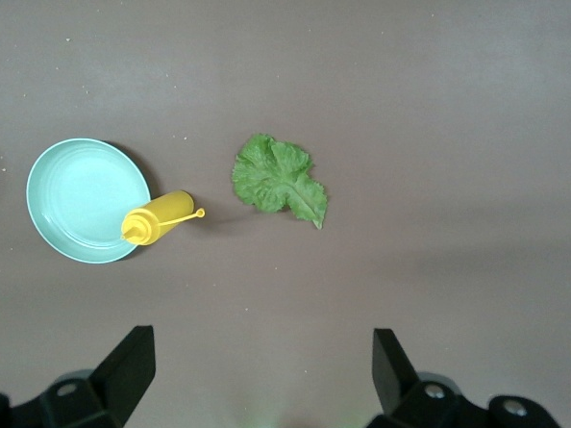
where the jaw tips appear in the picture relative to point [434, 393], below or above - above
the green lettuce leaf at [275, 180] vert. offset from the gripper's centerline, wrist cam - up by 1.8 inches
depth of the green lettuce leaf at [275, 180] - 22.2 inches
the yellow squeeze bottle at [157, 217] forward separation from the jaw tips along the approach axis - 11.6 inches
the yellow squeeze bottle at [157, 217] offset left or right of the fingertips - left by 6.0 inches
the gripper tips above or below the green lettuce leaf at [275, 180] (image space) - below
